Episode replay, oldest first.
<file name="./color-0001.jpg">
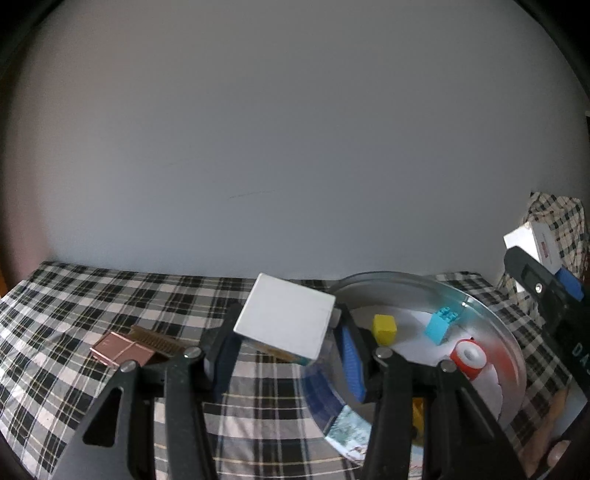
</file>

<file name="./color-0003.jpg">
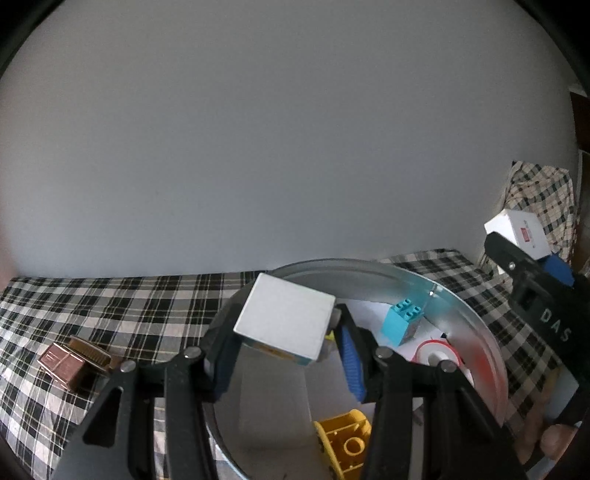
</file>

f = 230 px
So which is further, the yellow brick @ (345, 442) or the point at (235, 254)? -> the point at (235, 254)
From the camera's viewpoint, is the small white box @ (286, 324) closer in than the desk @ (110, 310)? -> yes
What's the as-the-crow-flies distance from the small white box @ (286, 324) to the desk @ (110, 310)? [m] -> around 0.297 m
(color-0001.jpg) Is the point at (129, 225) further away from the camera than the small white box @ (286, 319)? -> yes
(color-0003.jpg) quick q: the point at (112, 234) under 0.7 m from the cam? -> yes
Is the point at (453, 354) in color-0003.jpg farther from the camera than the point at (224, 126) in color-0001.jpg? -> no
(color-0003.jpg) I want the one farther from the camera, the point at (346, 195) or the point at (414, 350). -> the point at (346, 195)
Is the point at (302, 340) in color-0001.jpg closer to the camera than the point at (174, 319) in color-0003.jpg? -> yes
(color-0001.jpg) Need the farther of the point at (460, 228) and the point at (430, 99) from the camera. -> the point at (460, 228)
